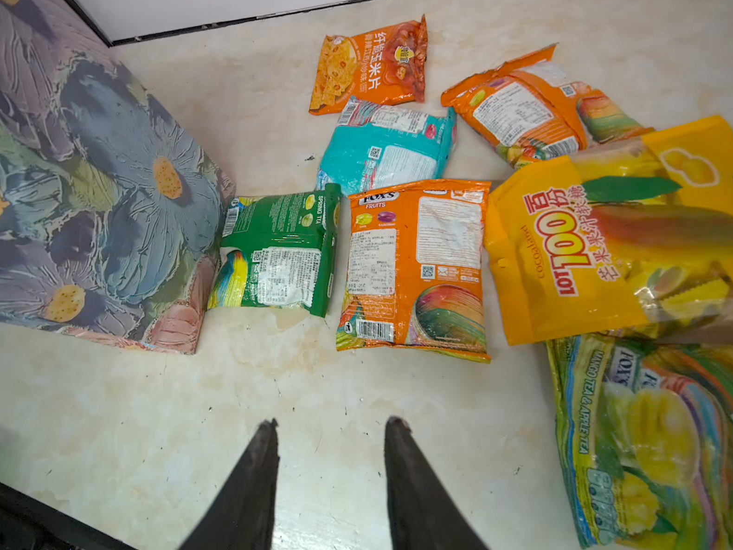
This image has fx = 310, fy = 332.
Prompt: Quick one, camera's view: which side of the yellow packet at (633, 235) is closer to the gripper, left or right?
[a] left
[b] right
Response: a

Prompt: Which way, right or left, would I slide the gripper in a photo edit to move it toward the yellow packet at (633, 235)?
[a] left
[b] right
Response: b

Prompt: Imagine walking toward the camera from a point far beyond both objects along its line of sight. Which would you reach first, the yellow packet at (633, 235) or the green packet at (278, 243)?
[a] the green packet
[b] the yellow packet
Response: a

